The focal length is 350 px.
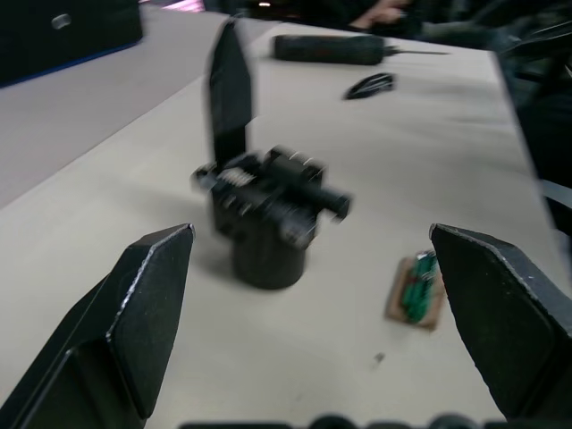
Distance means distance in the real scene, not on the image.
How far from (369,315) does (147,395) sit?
0.164 m

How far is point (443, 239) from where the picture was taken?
0.312 ft

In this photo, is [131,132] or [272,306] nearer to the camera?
[272,306]

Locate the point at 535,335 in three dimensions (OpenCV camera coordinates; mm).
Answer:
(44, 22, 62)

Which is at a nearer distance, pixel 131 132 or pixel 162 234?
pixel 162 234

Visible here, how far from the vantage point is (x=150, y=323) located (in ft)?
0.231

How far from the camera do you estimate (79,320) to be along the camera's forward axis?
0.198 feet

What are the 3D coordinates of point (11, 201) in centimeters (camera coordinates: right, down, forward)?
(-22.2, -1.0, 27.9)

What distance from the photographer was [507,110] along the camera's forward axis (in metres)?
0.458

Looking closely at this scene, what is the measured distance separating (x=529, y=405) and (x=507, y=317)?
0.051 ft

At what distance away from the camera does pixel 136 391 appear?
0.064m

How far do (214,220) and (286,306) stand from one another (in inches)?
2.63

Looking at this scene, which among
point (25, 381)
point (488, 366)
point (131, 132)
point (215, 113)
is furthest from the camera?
point (131, 132)

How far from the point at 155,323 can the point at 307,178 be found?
13.1cm

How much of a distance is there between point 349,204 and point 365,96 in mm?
319

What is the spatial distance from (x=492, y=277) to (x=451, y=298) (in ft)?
0.066

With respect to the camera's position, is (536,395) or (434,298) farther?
(434,298)

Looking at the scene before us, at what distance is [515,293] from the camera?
0.218 feet

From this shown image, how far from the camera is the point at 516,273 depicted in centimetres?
6.8

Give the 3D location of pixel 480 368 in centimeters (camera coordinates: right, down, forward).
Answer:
(4.4, 3.5, 7.8)

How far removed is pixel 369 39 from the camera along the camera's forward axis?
52.3cm

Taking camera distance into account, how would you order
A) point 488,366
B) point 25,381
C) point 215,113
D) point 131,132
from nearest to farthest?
point 25,381 → point 488,366 → point 215,113 → point 131,132

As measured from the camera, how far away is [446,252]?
94 millimetres
